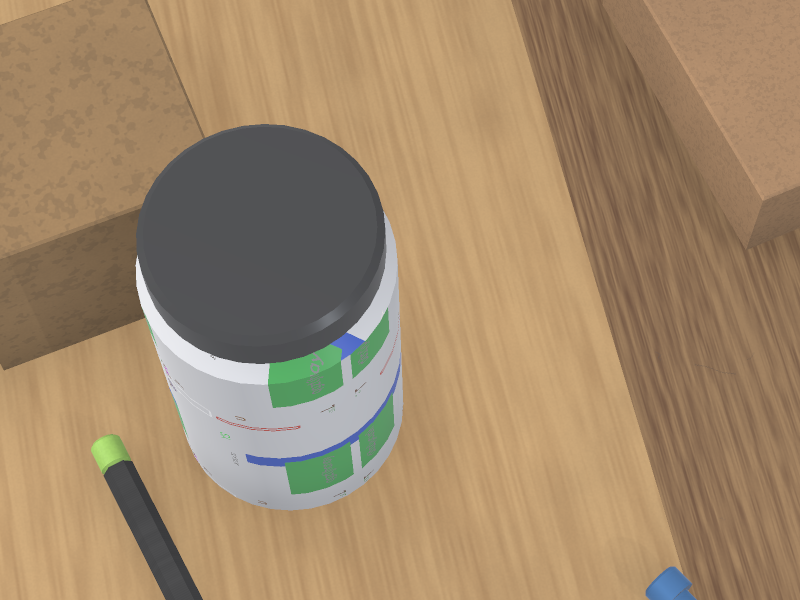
> Based on this photo, what's the distance between the jar at (275, 313) and point (214, 209)? Report lengths in cm.
3.3 centimeters
> Based on this photo, what's the distance between point (690, 398) and point (525, 42)? Report lengths in cm.
14.1 centimeters
> Based on this photo, what's the distance between point (61, 18) and point (253, 232)? Report lengths in cm.
13.4 centimeters
> Based on this photo, what's the distance between point (337, 22) and point (383, 218)? Report lengths in cm.
18.9 centimeters
> Let me know the depth of the jar at (275, 313). Report lengths in cm.
45.3 centimeters
